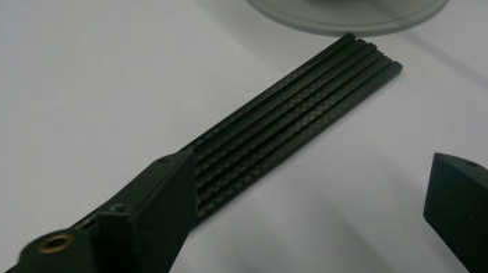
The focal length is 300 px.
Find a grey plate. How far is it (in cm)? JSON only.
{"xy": [381, 9], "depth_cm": 19.4}
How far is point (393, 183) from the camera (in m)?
0.14
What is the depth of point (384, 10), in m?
0.19
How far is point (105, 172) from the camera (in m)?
0.14
